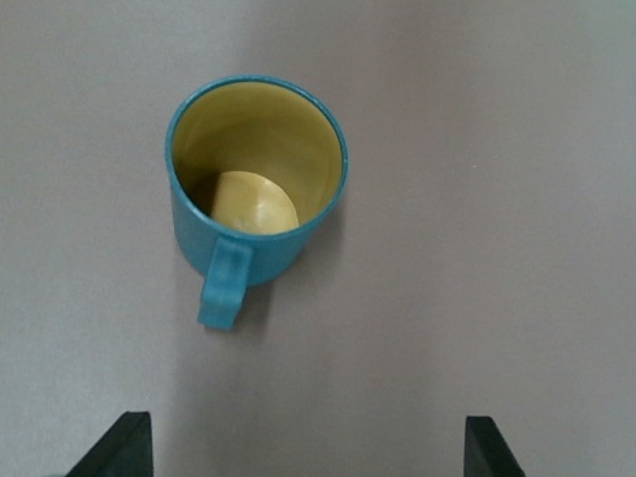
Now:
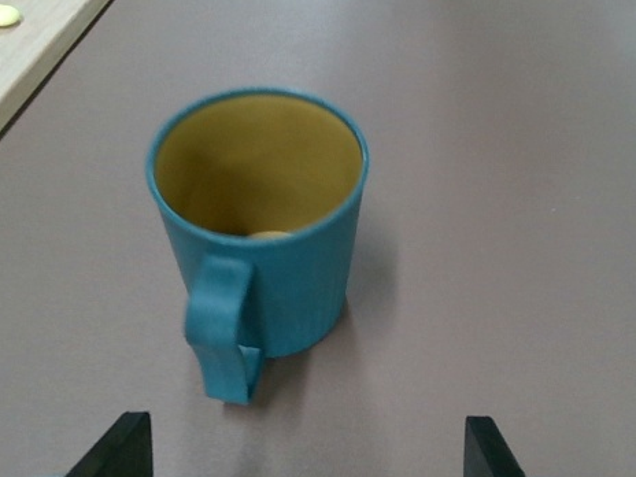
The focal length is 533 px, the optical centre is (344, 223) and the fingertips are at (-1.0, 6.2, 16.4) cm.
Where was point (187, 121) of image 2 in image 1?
[197, 101]
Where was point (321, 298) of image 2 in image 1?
[294, 254]
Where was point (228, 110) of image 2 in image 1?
[230, 91]
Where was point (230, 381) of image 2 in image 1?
[222, 320]
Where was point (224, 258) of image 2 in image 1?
[231, 243]
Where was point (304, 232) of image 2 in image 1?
[299, 230]
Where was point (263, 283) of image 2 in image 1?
[257, 255]
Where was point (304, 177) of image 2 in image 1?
[284, 146]
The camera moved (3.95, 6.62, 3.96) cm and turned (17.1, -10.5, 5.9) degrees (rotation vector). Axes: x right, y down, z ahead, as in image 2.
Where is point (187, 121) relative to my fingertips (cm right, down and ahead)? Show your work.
Match in image 1: (197, 101)
Lens distortion: small
Without the rotation = (197, 101) rotated by (-17.1, 10.5, -5.9) degrees = (297, 274)
Parallax in y = 274 - 121 = 153 px
Pixels from centre = 274 - 223 = 51 px
Depth = (focal length · move down - pixels from centre · move ahead) / parallax = (533 · 6.62 - 51 · 3.96) / 153 = (3528.46 - 201.96) / 153 = 3326.5 / 153 = 21.7 cm
Right of the camera = (x - centre x) · depth / focal length = (187 - 344) · 21.7 / 533 = -6.4 cm
Down from the camera = (y - centre y) · depth / focal length = (121 - 223) · 21.7 / 533 = -4.2 cm
From the fingertips = (right, down, depth) - fingertips = (-6.4, -4.2, 21.7) - (-1.0, 6.2, 16.4) = (-5.4, -10.4, 5.3) cm
Between the fingers? no
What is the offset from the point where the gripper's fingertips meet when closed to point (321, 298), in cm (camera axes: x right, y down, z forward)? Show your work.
Match in image 1: (294, 254)
Lens distortion: small
Without the rotation = (294, 254) rotated by (-17.1, 10.5, -5.9) degrees = (405, 422)
Parallax in y = 422 - 298 = 124 px
Pixels from centre = 422 - 223 = 199 px
Depth = (focal length · move down - pixels from centre · move ahead) / parallax = (533 · 6.62 - 199 · 3.96) / 124 = (3528.46 - 788.04) / 124 = 2740.42 / 124 = 22.1 cm
Right of the camera = (x - centre x) · depth / focal length = (321 - 344) · 22.1 / 533 = -1.0 cm
Down from the camera = (y - centre y) · depth / focal length = (298 - 223) · 22.1 / 533 = 3.1 cm
From the fingertips = (right, down, depth) - fingertips = (-1.0, 3.1, 22.1) - (-1.0, 6.2, 16.4) = (0.0, -3.1, 5.7) cm
Between the fingers? no
